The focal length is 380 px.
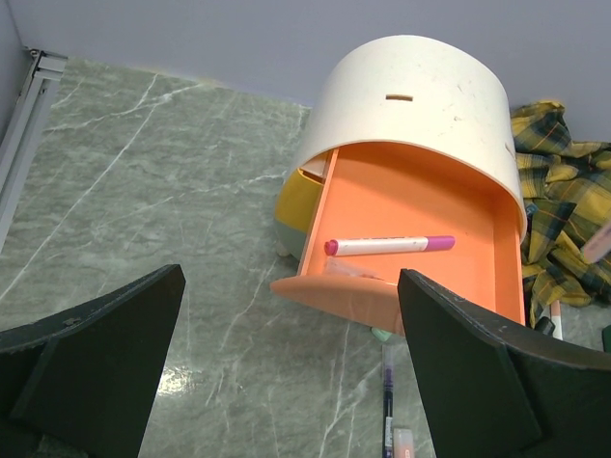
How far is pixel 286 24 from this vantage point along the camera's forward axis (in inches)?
20.35

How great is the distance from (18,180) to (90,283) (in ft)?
0.502

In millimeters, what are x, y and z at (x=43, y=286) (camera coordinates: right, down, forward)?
(-265, 59, 378)

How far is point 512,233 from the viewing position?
343 millimetres

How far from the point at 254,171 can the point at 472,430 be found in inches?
18.90

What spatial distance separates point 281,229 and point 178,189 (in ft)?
0.527

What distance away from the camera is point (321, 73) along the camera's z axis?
0.585 metres

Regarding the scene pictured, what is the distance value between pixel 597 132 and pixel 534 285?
1.295ft

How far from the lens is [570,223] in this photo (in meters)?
0.623

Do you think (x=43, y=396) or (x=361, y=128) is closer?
(x=43, y=396)

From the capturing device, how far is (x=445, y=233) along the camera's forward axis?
1.139 feet

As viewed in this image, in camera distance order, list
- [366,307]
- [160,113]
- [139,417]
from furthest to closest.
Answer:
1. [160,113]
2. [366,307]
3. [139,417]

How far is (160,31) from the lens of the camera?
1.682 feet

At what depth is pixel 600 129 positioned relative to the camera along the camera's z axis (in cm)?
73.9

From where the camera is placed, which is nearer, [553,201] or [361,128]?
[361,128]

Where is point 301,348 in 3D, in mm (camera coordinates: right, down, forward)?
(-5, 139, 438)

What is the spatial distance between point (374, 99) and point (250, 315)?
26.9 cm

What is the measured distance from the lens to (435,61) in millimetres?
353

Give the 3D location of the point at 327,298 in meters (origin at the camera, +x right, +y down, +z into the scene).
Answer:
(0.015, 0.048, 0.261)

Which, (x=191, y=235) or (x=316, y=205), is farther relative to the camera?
(x=191, y=235)

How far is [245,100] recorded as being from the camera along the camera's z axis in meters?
0.591

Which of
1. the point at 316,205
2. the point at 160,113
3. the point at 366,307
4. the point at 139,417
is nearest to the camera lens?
the point at 139,417

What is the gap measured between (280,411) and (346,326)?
0.418ft
